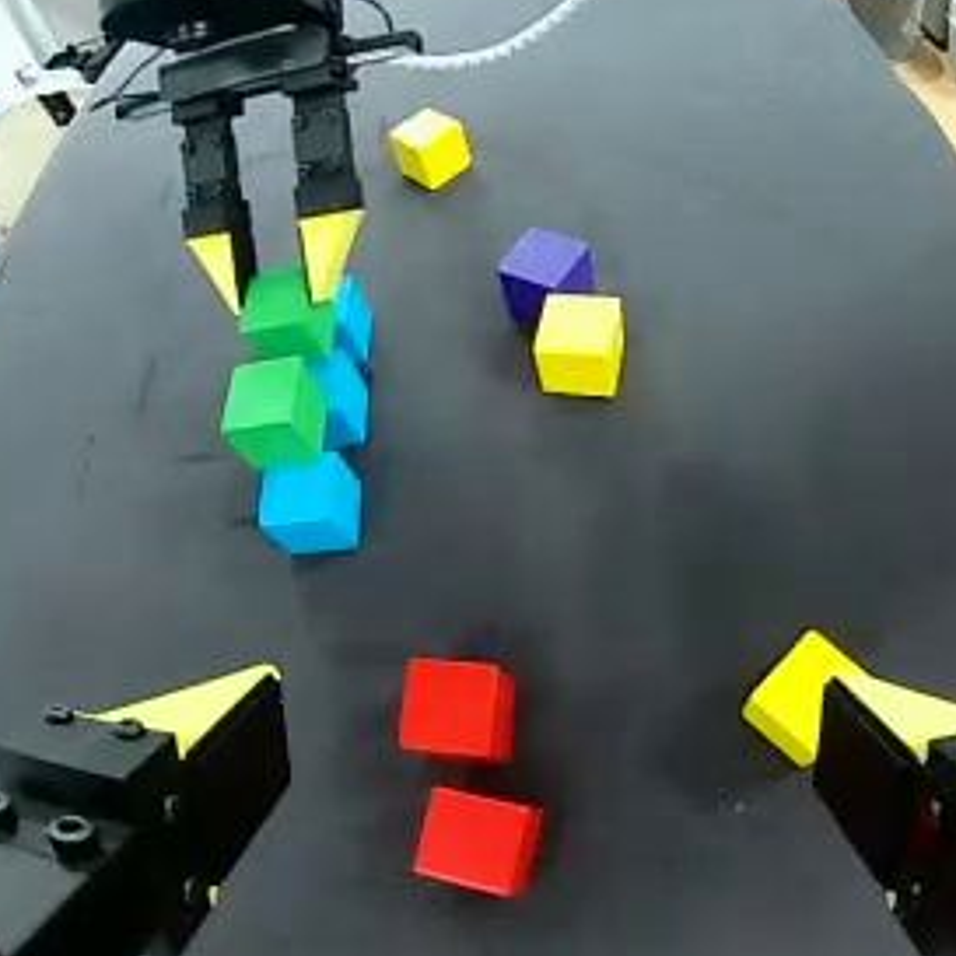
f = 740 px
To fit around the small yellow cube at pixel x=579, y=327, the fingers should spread 3.4cm.
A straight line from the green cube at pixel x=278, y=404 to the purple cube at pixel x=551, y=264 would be 12.9cm long.
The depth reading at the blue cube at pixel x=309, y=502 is 26.6cm.
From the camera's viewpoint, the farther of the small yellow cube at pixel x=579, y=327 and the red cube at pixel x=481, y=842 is the small yellow cube.
